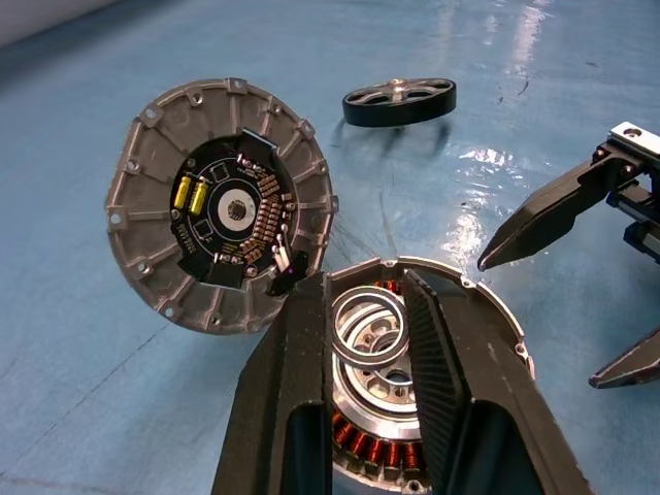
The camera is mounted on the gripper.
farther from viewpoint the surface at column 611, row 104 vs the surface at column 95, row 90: The surface at column 95, row 90
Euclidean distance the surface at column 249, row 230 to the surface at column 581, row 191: 15 cm
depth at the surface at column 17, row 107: 36 cm
